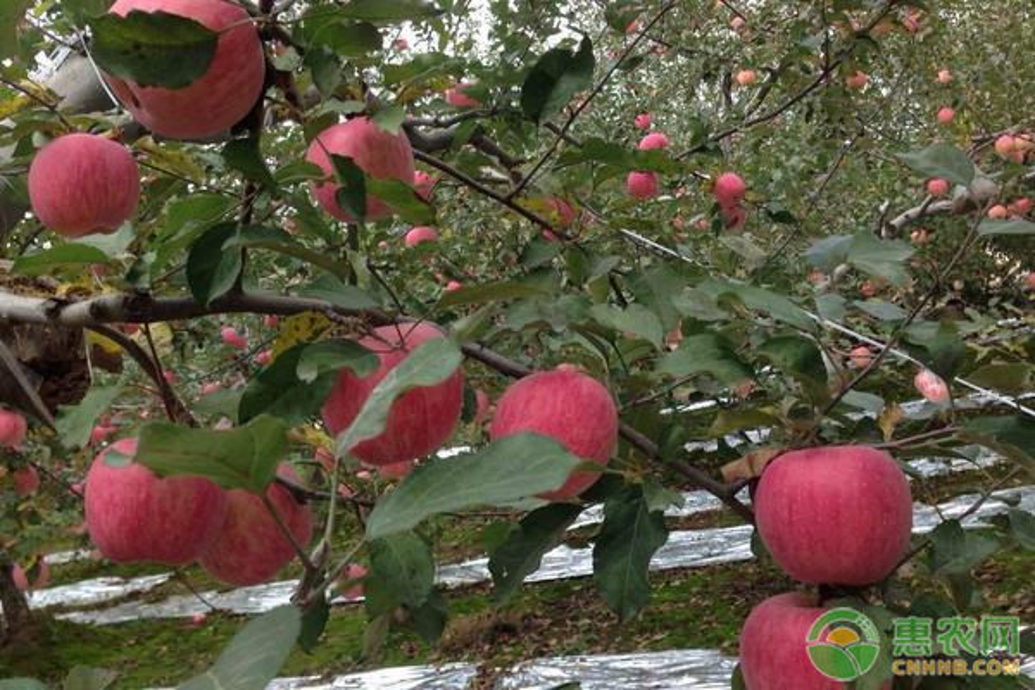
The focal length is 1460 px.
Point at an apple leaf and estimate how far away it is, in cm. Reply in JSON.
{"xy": [473, 482], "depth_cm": 61.1}
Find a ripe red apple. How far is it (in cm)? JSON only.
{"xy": [835, 514], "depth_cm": 82.6}
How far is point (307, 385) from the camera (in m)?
0.789
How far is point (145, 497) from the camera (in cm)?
83.9
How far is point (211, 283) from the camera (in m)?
0.794
